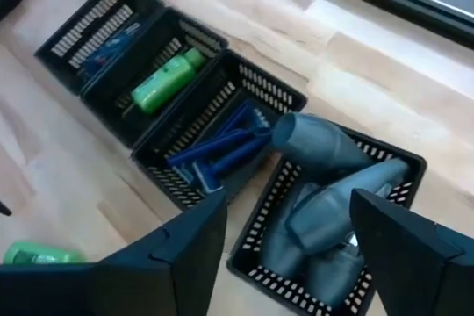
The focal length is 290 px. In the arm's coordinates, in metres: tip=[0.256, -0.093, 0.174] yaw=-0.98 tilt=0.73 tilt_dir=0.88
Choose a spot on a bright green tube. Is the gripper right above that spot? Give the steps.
Bright green tube: pixel (166, 80)
Spot straight below the gripper: (319, 231)
Offset right in the picture ≈ -0.174 m
Offset up in the picture ≈ 0.182 m
Picture right, in the arm's axes = (cos(yaw), sin(yaw)) = (cos(-0.98), sin(-0.98)) = (0.557, -0.830)
Picture up, in the arm's axes = (-sin(yaw), cos(yaw)) = (0.830, 0.557)
Move = offset right * picture right + offset up * picture up = -0.174 * (0.557, -0.830) + 0.182 * (0.830, 0.557) = (0.054, 0.246) m
Target = tip + move = (0.256, -0.093) + (0.054, 0.246) = (0.310, 0.153) m
Length of the move = sqrt(0.054^2 + 0.246^2) = 0.252 m
Lined up (within 0.02 m)? 0.252 >= 0.02, so no
